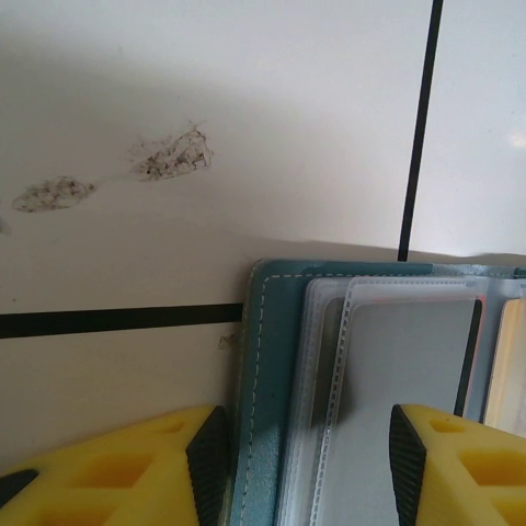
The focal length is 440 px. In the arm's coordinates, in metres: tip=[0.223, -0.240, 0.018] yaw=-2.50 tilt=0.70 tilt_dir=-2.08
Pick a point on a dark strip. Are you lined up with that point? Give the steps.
Dark strip: pixel (433, 32)
Spot straight below the gripper: (301, 418)
Gap right in the picture ≈ 0.048 m
Gap up in the picture ≈ 0.089 m
Picture right, in the arm's axes = (cos(yaw), sin(yaw)) = (cos(-2.50), sin(-2.50)) = (-0.801, -0.598)
Picture up, in the arm's axes = (-sin(yaw), cos(yaw)) = (0.598, -0.801)
Move = gap right × picture right + gap up × picture up = 0.048 × (-0.801, -0.598) + 0.089 × (0.598, -0.801) = (0.015, -0.100) m
New position = tip + move = (0.223, -0.240) + (0.015, -0.100) = (0.238, -0.340) m
Distance to move = √(0.015² + (-0.100)²) = 0.101 m
Lined up (within 0.02 m)? 0.101 ≥ 0.02, so no
